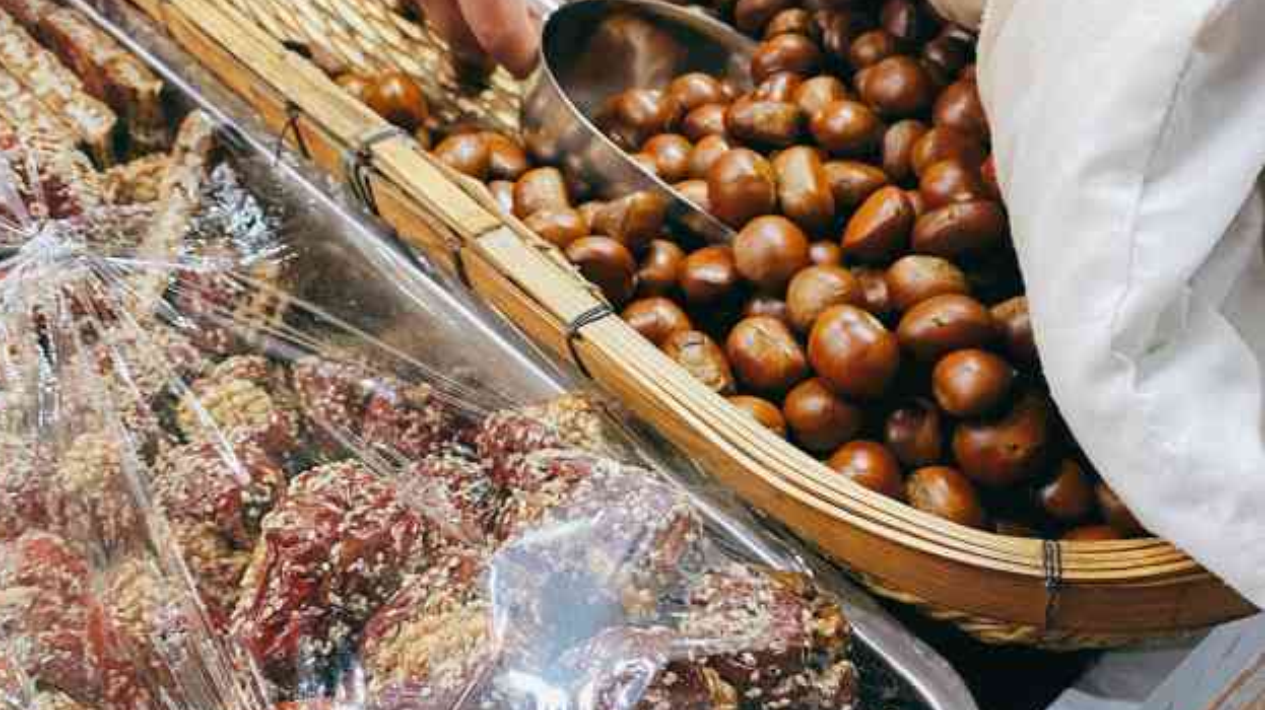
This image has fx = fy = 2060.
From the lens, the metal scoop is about 766 millimeters away.
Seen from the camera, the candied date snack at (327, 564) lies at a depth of 521 millimeters.
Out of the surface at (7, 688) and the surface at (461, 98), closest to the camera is the surface at (7, 688).
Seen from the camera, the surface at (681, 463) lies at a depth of 559 millimeters.
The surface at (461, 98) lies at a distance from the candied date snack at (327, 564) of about 307 millimeters.
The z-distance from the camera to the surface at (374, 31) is 813 millimeters.
